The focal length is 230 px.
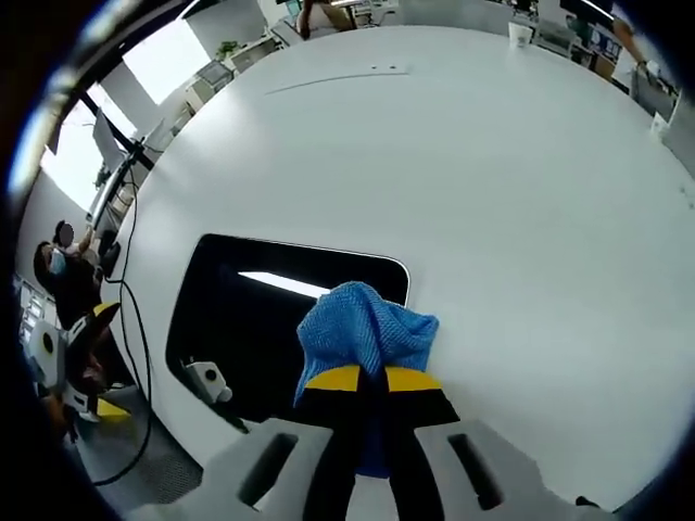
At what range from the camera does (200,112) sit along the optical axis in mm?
486

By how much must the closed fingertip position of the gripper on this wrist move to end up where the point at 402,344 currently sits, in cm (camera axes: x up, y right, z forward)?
(1.8, 0.8, -2.8)

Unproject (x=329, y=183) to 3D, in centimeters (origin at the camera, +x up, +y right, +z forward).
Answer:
(7.2, -2.7, 19.5)

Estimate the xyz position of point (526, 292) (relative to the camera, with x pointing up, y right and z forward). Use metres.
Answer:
(-0.020, 0.114, 0.126)

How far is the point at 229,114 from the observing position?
354 mm

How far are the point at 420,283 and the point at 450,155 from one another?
12.5cm

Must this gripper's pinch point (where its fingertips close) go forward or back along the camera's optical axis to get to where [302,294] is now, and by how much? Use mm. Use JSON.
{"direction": "forward", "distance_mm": 28}

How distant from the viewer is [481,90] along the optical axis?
220 mm

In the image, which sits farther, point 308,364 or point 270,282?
point 270,282

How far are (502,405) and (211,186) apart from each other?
1.258 feet

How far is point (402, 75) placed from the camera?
26.3 centimetres

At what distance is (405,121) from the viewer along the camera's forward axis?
211mm

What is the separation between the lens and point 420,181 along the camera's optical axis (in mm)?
175

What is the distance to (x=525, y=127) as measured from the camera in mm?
180

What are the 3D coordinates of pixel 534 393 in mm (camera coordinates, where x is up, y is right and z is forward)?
(-86, 116, 100)

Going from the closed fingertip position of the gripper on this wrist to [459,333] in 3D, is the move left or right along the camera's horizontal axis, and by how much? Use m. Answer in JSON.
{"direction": "right", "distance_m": 0.051}

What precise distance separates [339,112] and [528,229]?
0.822ft

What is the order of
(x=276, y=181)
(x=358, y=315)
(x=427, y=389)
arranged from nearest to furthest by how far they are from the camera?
1. (x=427, y=389)
2. (x=358, y=315)
3. (x=276, y=181)

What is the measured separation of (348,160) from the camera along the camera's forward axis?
0.664ft

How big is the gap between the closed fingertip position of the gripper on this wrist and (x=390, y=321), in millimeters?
40

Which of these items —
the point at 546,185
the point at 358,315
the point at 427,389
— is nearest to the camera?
the point at 427,389

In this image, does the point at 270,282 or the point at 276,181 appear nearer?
the point at 270,282

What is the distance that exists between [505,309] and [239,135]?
41.0 centimetres

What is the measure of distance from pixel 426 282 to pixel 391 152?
0.128 metres

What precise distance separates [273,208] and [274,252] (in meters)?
0.050

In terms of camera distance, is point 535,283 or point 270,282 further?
point 270,282

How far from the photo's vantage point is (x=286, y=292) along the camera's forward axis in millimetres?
160
